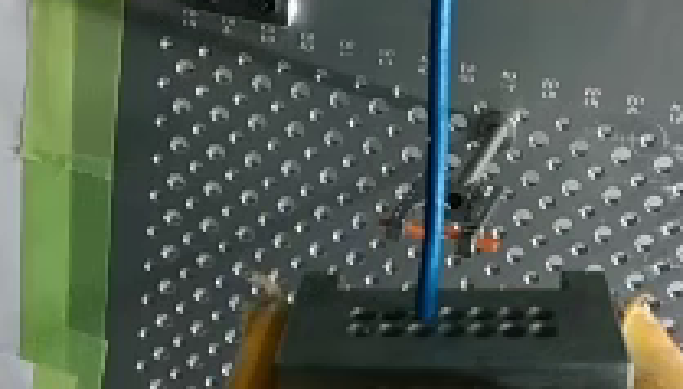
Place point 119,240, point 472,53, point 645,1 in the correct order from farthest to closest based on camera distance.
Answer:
point 119,240 → point 472,53 → point 645,1

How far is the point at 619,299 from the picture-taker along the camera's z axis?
47.3 centimetres

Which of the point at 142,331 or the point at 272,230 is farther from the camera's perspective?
the point at 142,331

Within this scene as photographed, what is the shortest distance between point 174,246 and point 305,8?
14.7 cm

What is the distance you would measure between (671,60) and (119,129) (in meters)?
0.28

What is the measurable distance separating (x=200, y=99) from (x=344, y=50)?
80mm

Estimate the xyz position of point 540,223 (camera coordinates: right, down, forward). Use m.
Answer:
(0.097, 0.014, 0.474)

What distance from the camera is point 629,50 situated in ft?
1.45

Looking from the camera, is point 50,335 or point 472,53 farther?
point 50,335

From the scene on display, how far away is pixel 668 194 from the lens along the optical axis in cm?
45.3

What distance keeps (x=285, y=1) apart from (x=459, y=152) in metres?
0.11

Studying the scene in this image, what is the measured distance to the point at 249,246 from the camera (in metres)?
0.52

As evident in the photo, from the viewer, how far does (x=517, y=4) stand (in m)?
0.45

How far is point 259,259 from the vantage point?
1.708ft

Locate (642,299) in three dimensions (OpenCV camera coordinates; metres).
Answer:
(0.147, 0.051, 0.470)

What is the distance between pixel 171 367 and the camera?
0.55 metres

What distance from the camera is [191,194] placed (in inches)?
20.50
